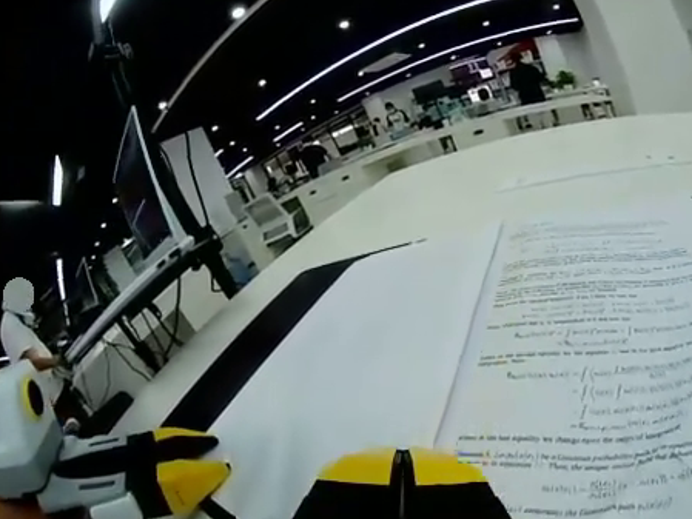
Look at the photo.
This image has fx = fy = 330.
[INFO] distance to the point at (239, 202) minus distance to the point at (554, 136): 323.8 cm
[INFO] distance to the point at (549, 56) minus distance to the point at (179, 436): 421.6 cm
[INFO] distance to the point at (349, 51) minus distance to the point at (521, 154): 400.2 cm
[INFO] real distance the point at (549, 56) to the point at (349, 51): 367.6 cm
